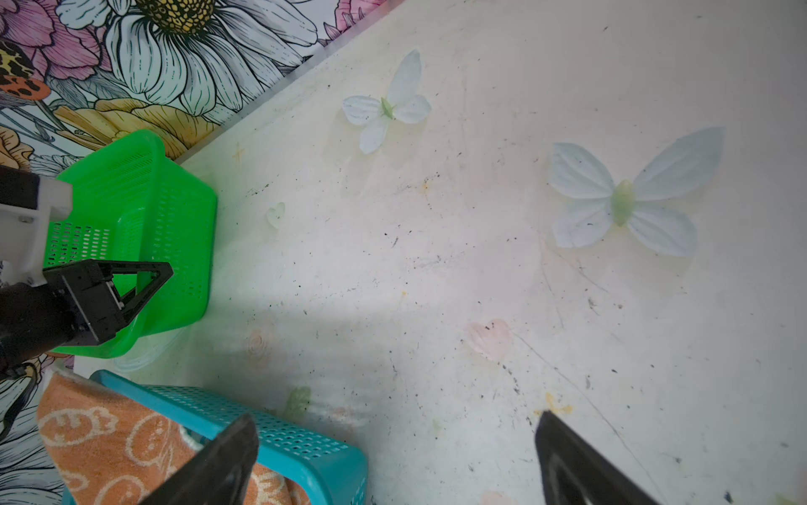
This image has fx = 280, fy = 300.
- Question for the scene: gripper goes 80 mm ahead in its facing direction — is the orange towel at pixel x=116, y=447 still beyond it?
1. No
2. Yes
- 2.
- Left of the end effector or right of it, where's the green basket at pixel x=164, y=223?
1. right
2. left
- 2.
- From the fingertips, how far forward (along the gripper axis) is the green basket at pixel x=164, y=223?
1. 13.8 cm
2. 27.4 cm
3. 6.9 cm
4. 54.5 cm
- 2.
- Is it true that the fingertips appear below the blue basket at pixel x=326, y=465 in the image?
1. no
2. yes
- 1.
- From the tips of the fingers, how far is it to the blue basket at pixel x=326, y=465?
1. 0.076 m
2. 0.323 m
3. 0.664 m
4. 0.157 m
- 4.
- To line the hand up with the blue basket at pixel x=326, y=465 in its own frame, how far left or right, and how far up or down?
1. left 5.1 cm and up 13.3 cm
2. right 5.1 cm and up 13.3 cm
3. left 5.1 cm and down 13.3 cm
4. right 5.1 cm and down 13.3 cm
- 3.
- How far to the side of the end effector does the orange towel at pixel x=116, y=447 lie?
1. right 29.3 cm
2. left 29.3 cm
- 2.
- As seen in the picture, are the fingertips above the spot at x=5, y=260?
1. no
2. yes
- 1.
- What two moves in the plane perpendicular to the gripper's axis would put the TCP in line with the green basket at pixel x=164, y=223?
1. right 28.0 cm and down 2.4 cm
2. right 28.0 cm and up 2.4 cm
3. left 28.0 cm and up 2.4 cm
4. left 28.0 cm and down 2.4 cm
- 4.
